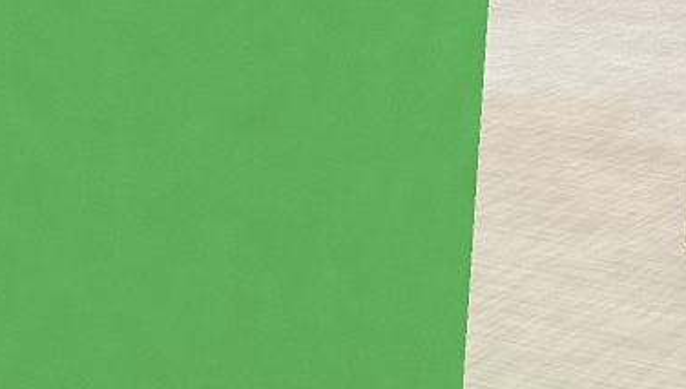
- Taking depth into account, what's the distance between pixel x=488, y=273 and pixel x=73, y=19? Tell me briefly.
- Just about 264 millimetres.
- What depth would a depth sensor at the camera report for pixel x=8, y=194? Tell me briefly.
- Looks like 331 millimetres.
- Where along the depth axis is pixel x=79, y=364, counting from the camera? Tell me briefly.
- 350 millimetres, roughly.
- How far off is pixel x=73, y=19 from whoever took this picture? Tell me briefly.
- 334 millimetres or so.
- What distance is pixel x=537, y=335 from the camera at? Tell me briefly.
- Approximately 523 millimetres.
